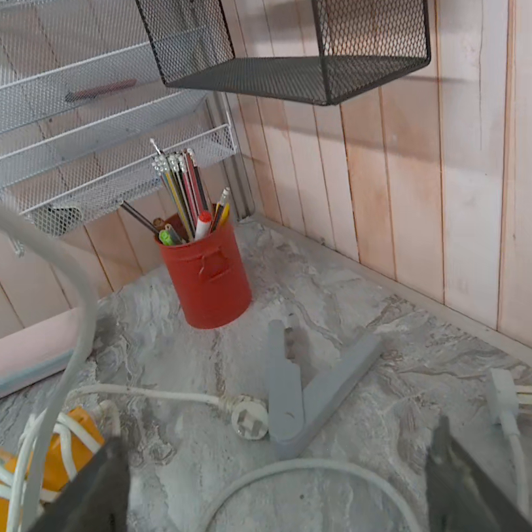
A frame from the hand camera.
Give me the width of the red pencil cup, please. 3.3 inches
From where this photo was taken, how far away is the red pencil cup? 19.8 inches
